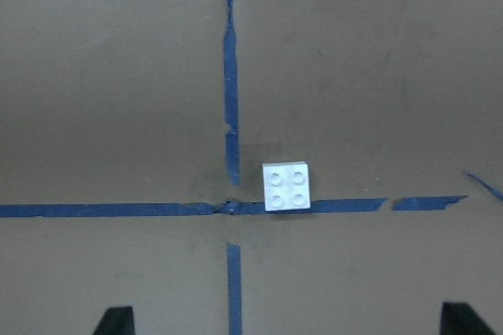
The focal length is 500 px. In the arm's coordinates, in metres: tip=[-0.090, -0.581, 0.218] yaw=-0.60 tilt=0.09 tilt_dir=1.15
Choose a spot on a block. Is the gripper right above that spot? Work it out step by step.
Block: pixel (285, 179)
Where the gripper would land: (270, 210)
Offset right in the image ≈ 0.011 m
Offset up in the image ≈ 0.022 m
Image right, in the arm's axes = (cos(yaw), sin(yaw)) = (cos(-0.60), sin(-0.60)) = (0.825, -0.565)
Image up, in the arm's axes = (-sin(yaw), cos(yaw)) = (0.565, 0.825)
Move = offset right × image right + offset up × image up = 0.011 × (0.825, -0.565) + 0.022 × (0.565, 0.825) = (0.022, 0.012) m
Target = tip + move = (-0.090, -0.581) + (0.022, 0.012) = (-0.068, -0.569) m
Length of the move = √(0.022² + 0.012²) = 0.025 m
Lined up (within 0.02 m)? 0.025 ≥ 0.02, so no
